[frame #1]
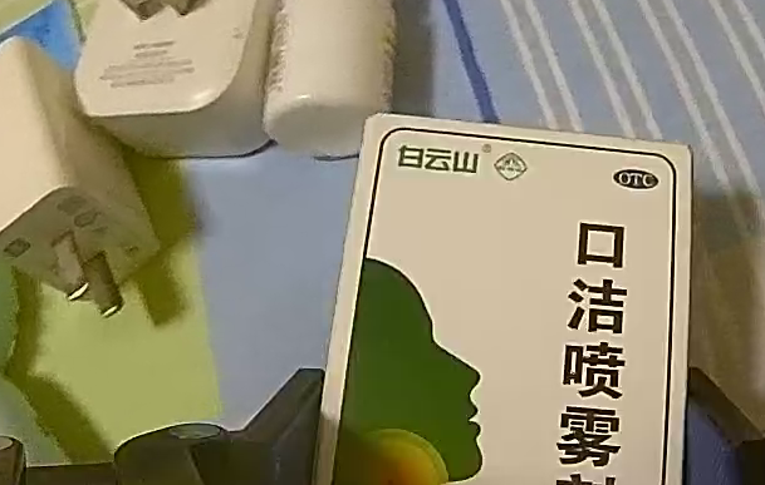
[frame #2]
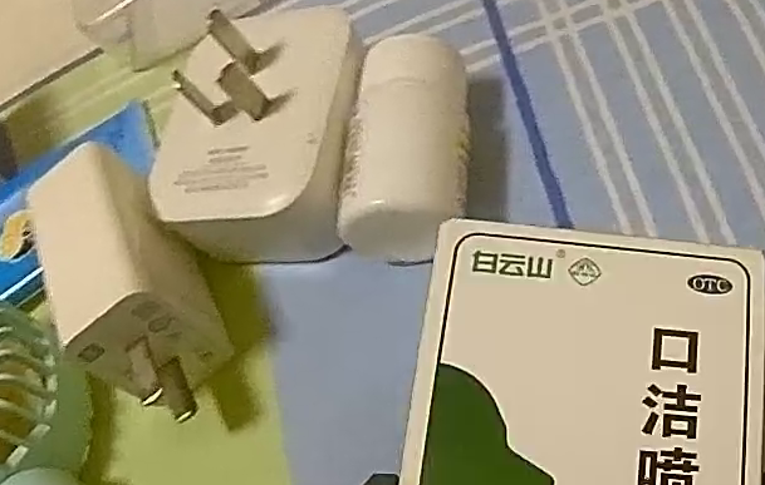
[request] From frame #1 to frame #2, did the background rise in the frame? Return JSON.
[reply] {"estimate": "no"}
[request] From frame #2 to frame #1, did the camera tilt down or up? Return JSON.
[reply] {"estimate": "down"}
